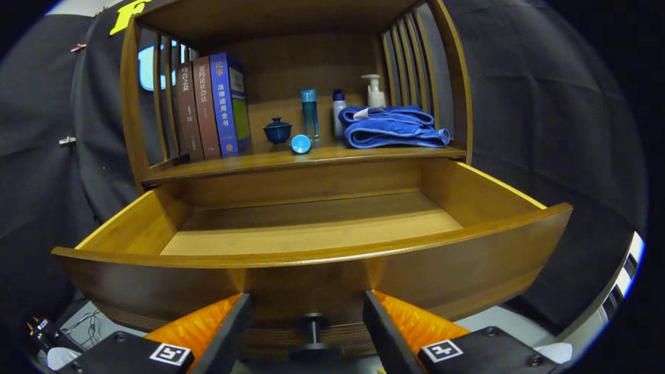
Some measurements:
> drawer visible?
Yep.
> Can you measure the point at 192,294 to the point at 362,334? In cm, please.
It's about 12.5 cm.
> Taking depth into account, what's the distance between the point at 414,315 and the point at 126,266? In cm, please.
approx 18.7 cm
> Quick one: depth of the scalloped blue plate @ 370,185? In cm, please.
I don't see any scalloped blue plate in this image.
